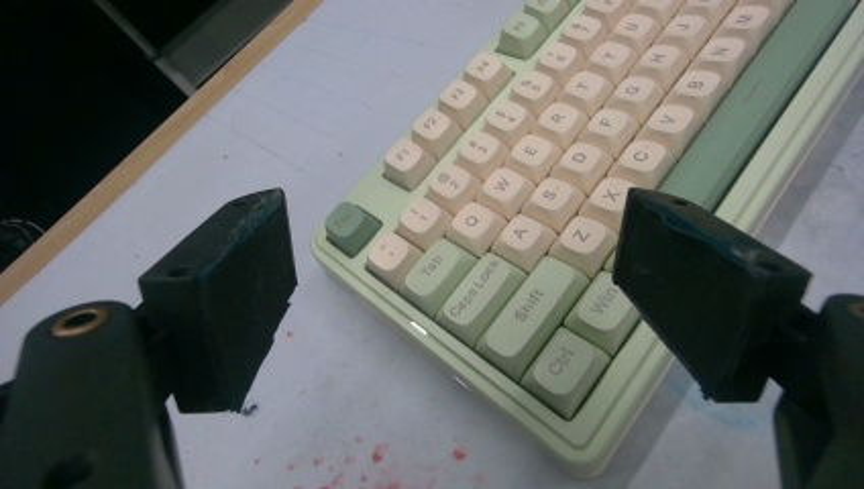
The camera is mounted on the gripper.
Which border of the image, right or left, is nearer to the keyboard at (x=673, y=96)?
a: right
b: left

a

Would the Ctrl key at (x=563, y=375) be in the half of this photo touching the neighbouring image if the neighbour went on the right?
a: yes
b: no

a

